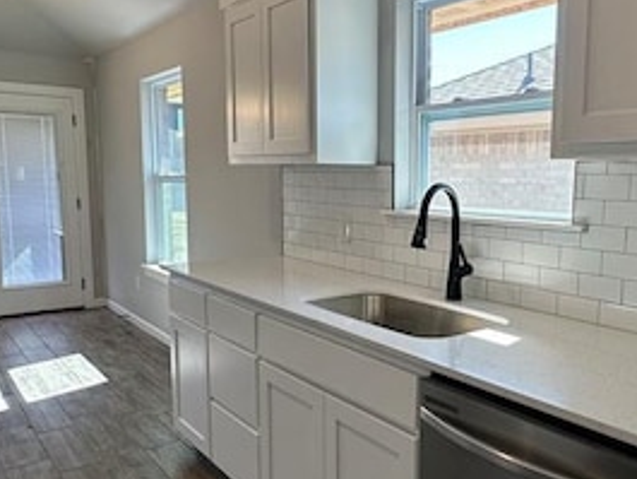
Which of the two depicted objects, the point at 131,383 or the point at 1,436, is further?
the point at 131,383

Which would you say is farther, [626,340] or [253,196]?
[253,196]

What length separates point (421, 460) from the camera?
5.06ft

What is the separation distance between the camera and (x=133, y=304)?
5778 millimetres

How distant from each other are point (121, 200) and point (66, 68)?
1.41 meters

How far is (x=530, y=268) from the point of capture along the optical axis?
6.56 feet

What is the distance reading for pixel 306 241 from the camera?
327 centimetres

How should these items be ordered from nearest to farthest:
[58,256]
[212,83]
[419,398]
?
1. [419,398]
2. [212,83]
3. [58,256]

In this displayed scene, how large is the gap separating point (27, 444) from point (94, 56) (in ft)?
13.2

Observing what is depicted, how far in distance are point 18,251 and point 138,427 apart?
3.32 m

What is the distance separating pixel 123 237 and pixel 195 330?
332 centimetres

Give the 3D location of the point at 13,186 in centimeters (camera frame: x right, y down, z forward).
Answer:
(-268, -46, 612)

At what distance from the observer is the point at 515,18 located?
2153mm

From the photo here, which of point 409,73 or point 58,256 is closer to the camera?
point 409,73

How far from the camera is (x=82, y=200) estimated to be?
6.41 metres

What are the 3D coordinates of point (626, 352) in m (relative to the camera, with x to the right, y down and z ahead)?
(0.81, 0.29, 1.50)

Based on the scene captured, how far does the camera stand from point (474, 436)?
4.44 feet

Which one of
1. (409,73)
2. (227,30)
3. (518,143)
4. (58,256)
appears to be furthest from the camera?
(58,256)

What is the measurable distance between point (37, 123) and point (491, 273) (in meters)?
5.25

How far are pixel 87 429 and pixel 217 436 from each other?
112 cm

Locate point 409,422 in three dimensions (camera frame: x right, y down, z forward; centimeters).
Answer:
(25, 48, 158)

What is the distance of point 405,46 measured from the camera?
2587 mm

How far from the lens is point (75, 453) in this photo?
3.21 m
